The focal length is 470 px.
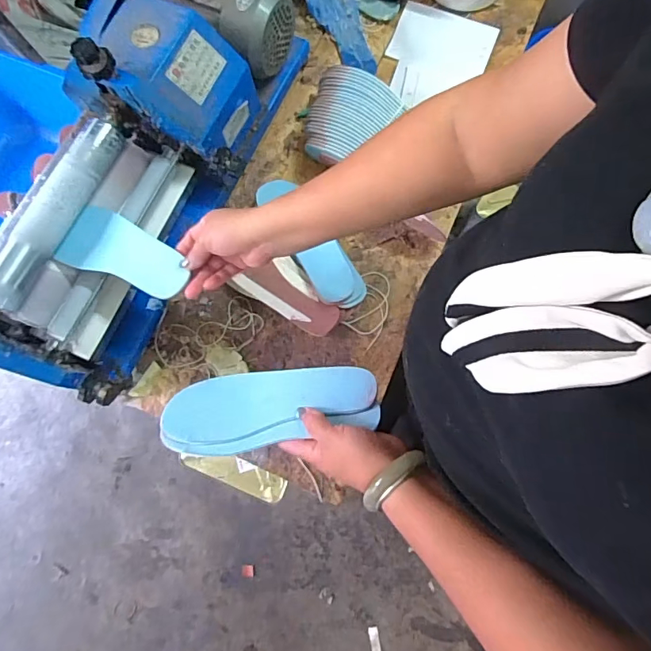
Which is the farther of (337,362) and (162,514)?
(162,514)

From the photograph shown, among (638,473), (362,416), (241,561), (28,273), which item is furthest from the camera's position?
(241,561)

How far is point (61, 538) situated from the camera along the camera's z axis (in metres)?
1.362

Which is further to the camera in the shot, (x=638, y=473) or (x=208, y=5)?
(x=208, y=5)

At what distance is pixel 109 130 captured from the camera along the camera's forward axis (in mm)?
584

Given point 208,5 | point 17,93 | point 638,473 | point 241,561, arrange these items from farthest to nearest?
point 241,561
point 17,93
point 208,5
point 638,473

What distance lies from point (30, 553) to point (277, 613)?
26.65 inches

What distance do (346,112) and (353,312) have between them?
1.016 feet

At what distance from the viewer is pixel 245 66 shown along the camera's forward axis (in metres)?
0.644

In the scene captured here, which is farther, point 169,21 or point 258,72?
point 258,72

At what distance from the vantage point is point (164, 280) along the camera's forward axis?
0.550m

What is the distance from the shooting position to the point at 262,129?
2.494 ft

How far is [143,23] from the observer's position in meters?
0.576

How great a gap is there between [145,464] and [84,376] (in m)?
0.874

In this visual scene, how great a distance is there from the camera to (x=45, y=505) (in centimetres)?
137.5

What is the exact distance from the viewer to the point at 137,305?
68.6 cm

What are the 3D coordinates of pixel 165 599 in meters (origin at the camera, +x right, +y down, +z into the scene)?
(-0.412, 0.692, 1.324)

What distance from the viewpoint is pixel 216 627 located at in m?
1.305

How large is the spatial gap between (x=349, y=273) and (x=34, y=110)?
3.026 feet

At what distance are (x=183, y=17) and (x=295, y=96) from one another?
0.825ft

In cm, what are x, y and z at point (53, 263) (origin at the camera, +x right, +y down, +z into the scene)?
(-34.6, -8.3, 60.3)

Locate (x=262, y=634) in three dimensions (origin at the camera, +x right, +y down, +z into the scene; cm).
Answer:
(-15.5, 76.2, 129.1)

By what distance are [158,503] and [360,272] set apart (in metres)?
0.979
